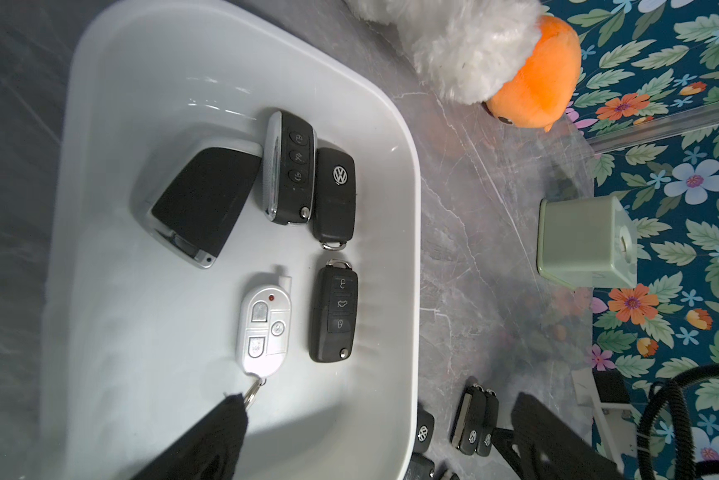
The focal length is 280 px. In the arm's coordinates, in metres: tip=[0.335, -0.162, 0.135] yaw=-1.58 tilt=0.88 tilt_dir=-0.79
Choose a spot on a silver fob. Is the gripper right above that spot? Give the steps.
Silver fob: at (263, 328)
Going straight down, the gripper lands at: (275, 350)
Offset right in the picture ≈ -0.008 m
Offset up in the picture ≈ 0.014 m
Picture right, in the arm's axes = (cos(yaw), sin(yaw)) = (cos(-1.58), sin(-1.58)) = (-0.009, -1.000)
Picture up, in the arm's axes = (-sin(yaw), cos(yaw)) = (1.000, -0.009)
Move = offset right * picture right + offset up * picture up = -0.008 * (-0.009, -1.000) + 0.014 * (1.000, -0.009) = (0.014, 0.008) m
Target = tip + move = (0.335, -0.162) + (0.014, 0.008) = (0.349, -0.154) m
Distance to move = sqrt(0.014^2 + 0.008^2) = 0.016 m
Lined up (within 0.02 m)? 0.016 < 0.02, so yes
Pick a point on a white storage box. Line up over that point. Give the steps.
White storage box: at (216, 64)
Going straight down, the gripper lands at: (275, 350)
Offset right in the picture ≈ -0.046 m
Offset up in the picture ≈ 0.139 m
Picture right, in the arm's axes = (cos(yaw), sin(yaw)) = (cos(-1.58), sin(-1.58)) = (-0.009, -1.000)
Picture up, in the arm's axes = (-sin(yaw), cos(yaw)) = (1.000, -0.009)
Move = offset right * picture right + offset up * picture up = -0.046 * (-0.009, -1.000) + 0.139 * (1.000, -0.009) = (0.139, 0.045) m
Target = tip + move = (0.335, -0.162) + (0.139, 0.045) = (0.474, -0.117) m
Distance to move = sqrt(0.139^2 + 0.045^2) = 0.146 m
Already lined up (within 0.02 m)? 0.146 >= 0.02, so no
